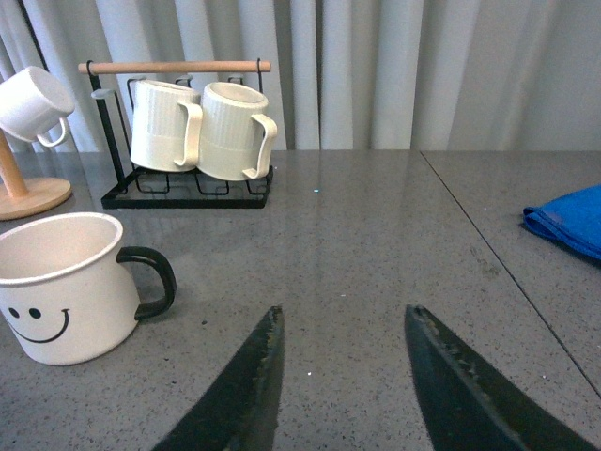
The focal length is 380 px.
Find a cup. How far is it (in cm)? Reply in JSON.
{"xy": [69, 300], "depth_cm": 24.6}
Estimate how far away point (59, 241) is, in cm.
30.7
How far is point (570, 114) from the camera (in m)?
0.689
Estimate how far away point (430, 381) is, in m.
0.082
